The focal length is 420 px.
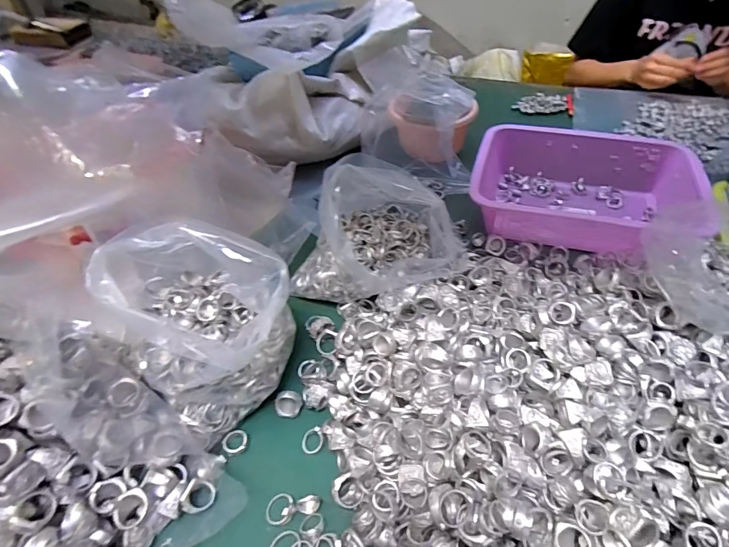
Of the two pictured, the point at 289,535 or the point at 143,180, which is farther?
the point at 143,180

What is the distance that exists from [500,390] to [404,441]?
0.093m

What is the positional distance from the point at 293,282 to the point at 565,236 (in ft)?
1.244

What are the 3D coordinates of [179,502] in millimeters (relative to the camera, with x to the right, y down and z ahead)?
(-150, 189, 362)

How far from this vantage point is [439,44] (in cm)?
173.2

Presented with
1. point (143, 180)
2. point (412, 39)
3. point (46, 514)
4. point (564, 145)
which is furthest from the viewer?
point (412, 39)

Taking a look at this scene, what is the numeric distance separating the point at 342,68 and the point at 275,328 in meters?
0.513

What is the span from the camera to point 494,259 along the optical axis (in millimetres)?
497

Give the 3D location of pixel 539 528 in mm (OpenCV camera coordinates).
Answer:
(130, 190, 295)

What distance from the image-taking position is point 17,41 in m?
1.046

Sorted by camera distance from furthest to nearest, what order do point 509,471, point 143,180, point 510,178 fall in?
point 510,178 > point 143,180 > point 509,471

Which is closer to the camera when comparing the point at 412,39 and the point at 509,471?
the point at 509,471

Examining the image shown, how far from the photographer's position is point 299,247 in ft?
1.977

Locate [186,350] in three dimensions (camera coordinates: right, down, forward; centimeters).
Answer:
(-14.4, 6.3, 36.1)

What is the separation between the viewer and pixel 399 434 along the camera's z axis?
0.352m

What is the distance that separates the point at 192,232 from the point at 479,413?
289 mm

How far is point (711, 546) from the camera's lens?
0.247m

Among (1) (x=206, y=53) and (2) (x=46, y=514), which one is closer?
(2) (x=46, y=514)

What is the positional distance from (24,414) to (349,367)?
25.5 cm

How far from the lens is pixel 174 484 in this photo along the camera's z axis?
0.367 m

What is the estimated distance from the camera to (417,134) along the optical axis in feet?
2.305

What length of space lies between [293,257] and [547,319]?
1.131 ft

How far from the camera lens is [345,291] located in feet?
1.642
